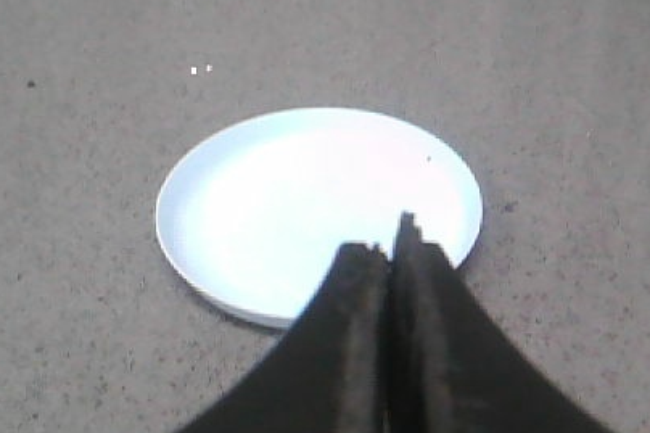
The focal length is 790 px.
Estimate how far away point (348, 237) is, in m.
0.458
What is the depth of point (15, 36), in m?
0.644
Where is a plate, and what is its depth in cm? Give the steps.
Location: (261, 202)
Endpoints: (166, 257), (458, 155)
Size in pixels = √((458 - 166)² + (257 - 155)²) = 309 px
True size ≈ 18.4 cm
Distance = focal length · true size / size in pixels = 790 · 18.4 / 309 = 47.0 cm
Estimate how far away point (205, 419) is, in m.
0.071
